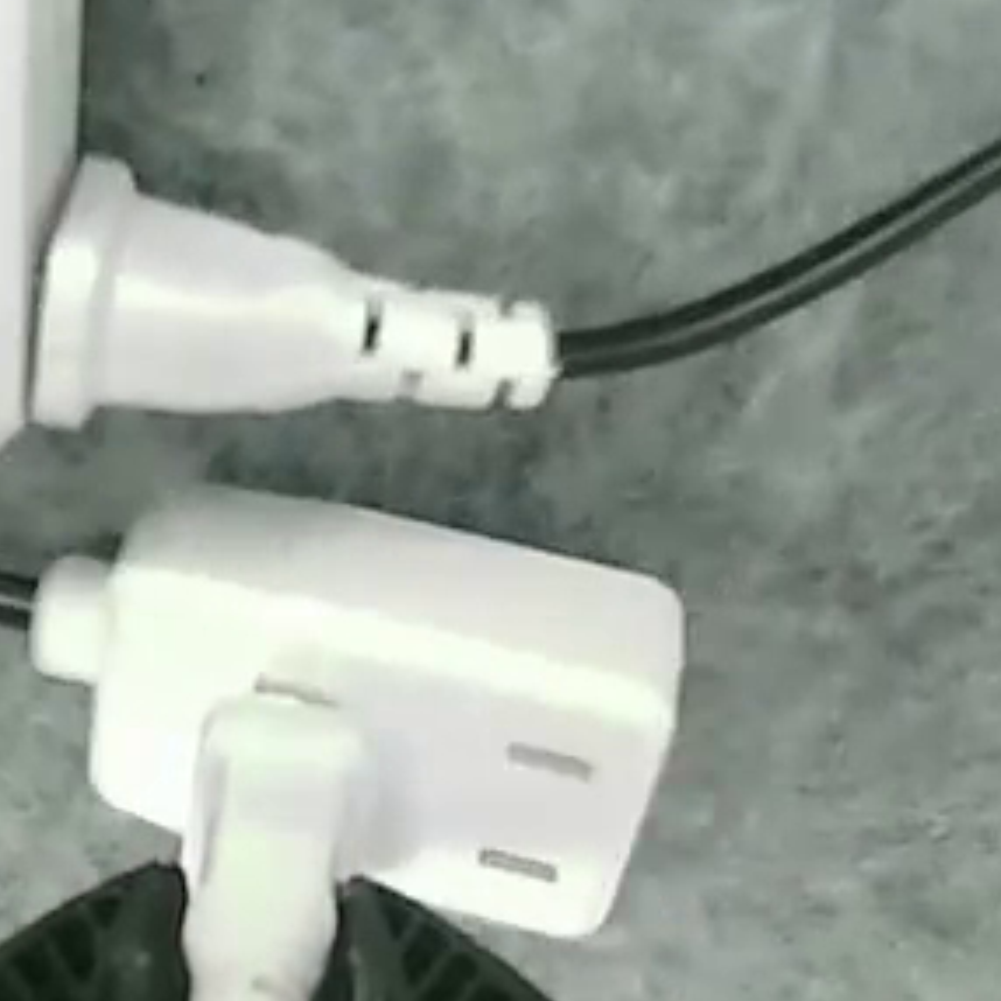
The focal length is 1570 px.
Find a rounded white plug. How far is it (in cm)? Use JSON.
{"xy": [260, 796], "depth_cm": 12.8}
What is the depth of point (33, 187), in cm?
10.7
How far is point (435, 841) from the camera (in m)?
0.142
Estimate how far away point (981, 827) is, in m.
0.160
